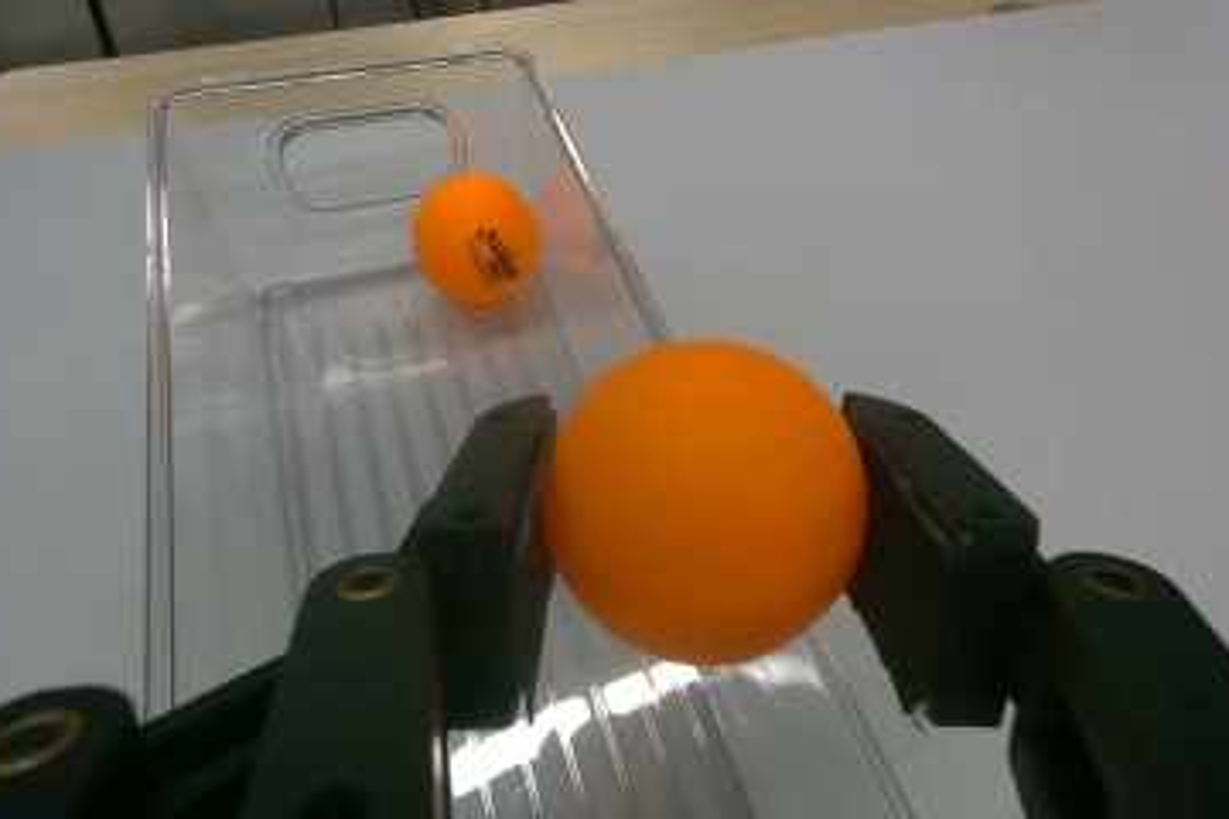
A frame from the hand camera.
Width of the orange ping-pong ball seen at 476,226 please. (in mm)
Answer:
37 mm
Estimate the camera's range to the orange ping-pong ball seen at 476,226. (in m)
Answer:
0.217 m
